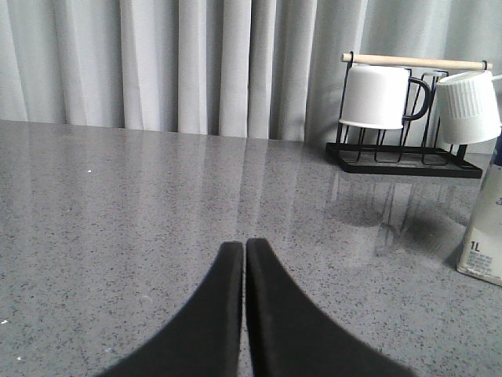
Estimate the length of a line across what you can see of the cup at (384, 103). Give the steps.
True size ≈ 9.0 cm
Endpoints: (382, 129), (389, 67)
Size in pixels = √((389 − 382)² + (129 − 67)²) = 62 px
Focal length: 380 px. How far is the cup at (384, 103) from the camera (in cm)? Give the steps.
Distance = focal length × true size / size in pixels = 380 × 9.0 / 62 = 55.2 cm
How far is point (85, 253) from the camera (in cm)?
34.5
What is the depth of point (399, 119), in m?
0.587
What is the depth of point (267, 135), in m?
0.810
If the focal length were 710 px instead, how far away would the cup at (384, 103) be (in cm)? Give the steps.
Distance = focal length × true size / size in pixels = 710 × 9.0 / 62 = 103.1 cm
